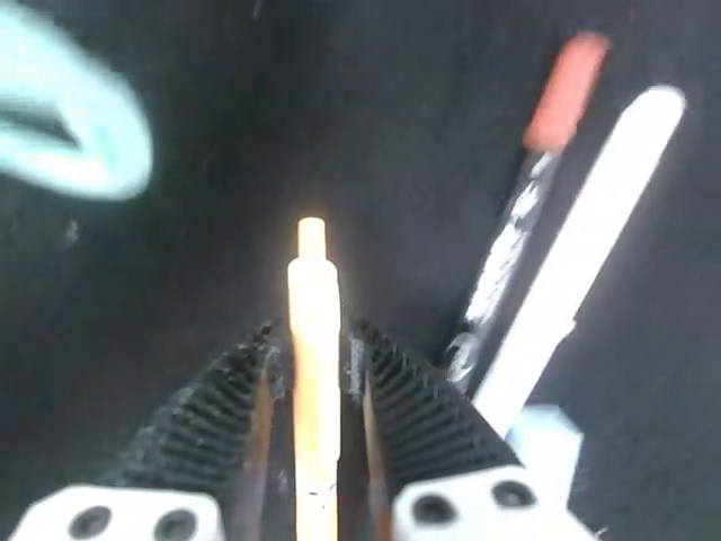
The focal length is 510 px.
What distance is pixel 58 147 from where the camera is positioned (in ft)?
0.401

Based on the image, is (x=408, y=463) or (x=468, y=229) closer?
(x=408, y=463)

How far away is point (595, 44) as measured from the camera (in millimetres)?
123

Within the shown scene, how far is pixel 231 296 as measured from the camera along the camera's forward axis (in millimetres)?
135

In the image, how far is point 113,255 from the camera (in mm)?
130

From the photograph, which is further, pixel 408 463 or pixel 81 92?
pixel 81 92

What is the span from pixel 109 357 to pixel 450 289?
0.309ft

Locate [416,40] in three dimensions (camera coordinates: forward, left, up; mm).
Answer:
(122, -10, 55)

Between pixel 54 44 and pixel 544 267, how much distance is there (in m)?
0.131

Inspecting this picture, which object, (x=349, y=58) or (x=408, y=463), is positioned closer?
(x=408, y=463)

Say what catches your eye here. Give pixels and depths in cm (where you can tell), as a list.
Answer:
- white marker [586,242]: 13.3 cm
- orange pen [312,281]
- red-capped pen [559,96]: 12.4 cm

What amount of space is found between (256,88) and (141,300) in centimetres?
6.2

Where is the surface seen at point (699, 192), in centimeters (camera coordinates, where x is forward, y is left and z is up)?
(13.5, -8.5, 2.1)

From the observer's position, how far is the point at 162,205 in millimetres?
128

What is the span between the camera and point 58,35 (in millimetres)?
116

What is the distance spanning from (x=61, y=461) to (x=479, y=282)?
0.129m

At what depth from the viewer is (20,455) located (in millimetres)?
143

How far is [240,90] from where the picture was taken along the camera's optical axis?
0.122m
